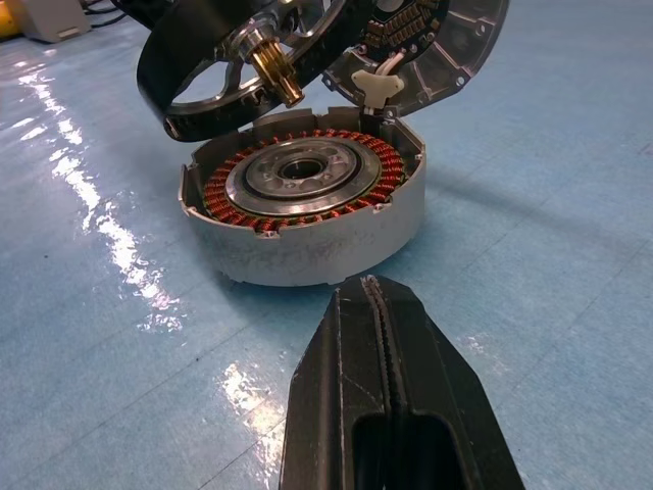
Depth of the housing at (307,209) from the viewer? Tell me briefly.
The camera sees the housing at (307,209) at a depth of 14.1 centimeters.
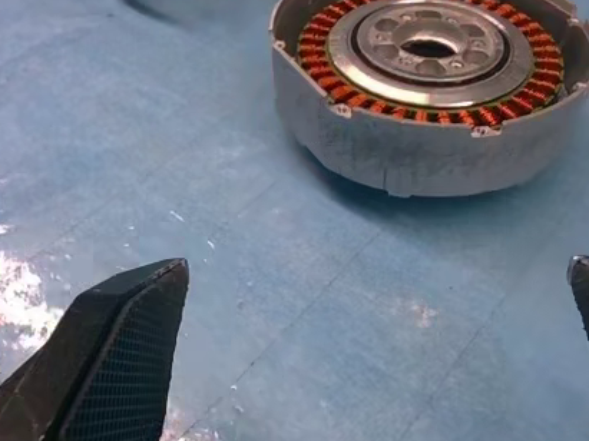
Depth of the motor housing at (433,83) from the viewer? Tell me briefly.
The camera sees the motor housing at (433,83) at a depth of 17.1 centimeters.
